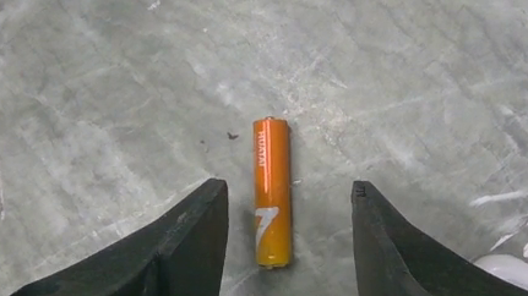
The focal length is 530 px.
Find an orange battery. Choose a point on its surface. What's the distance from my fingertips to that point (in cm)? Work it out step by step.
Where the fingertips would meet: pixel (286, 191), depth ≈ 14.9 cm
Orange battery: pixel (272, 191), depth ≈ 15.6 cm
Forward = object depth - fingertip depth = 15.6 - 14.9 = 0.7 cm
Right of the fingertips ≈ -0.4 cm
Down from the fingertips ≈ 0.1 cm
Total distance = √(forward² + right² + down²) = √(0.7² + (-0.4)² + 0.1²) = 0.8 cm
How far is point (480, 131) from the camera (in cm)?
16.1
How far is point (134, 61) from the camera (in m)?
0.17
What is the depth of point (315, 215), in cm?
16.2
